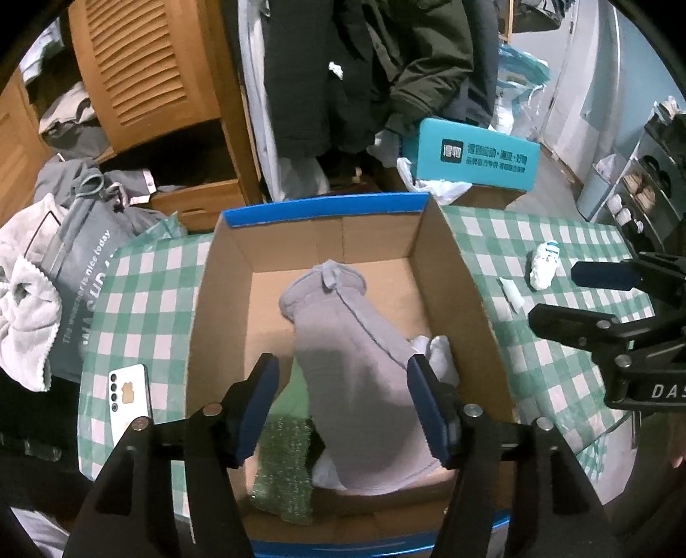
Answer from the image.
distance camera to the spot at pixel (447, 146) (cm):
45
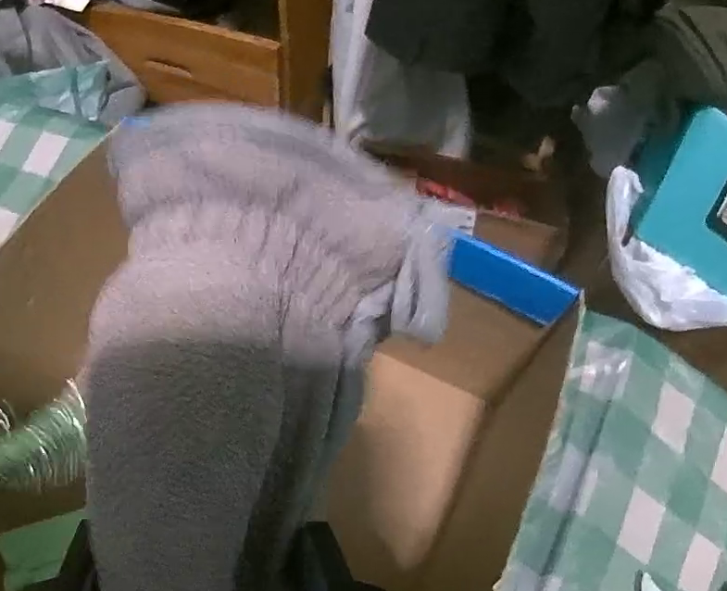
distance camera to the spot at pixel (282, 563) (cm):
11
